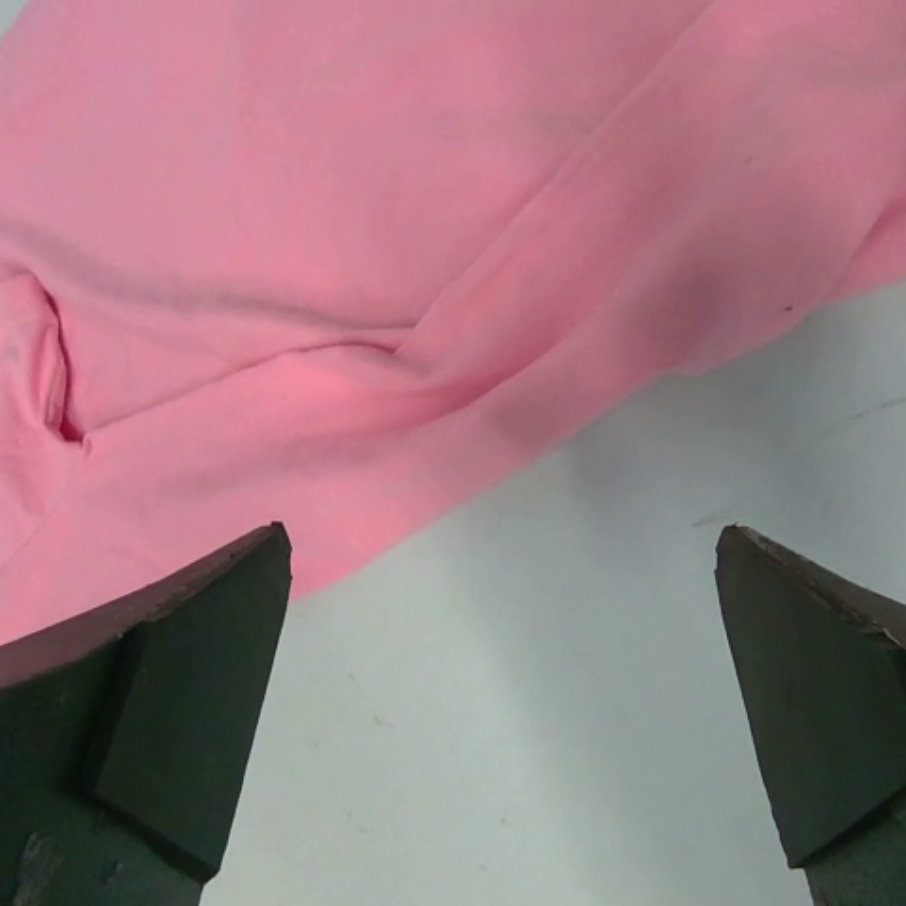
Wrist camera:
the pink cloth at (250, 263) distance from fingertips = 214 mm
